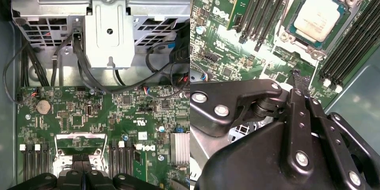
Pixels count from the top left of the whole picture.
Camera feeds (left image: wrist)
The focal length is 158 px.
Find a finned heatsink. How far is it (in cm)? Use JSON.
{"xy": [183, 147], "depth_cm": 22.1}
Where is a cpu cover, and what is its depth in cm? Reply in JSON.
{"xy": [80, 135], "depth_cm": 22.9}
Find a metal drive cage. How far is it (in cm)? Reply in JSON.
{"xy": [108, 32], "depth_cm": 15.5}
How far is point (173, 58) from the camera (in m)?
0.19
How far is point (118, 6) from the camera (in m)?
0.15
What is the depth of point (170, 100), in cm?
23.4
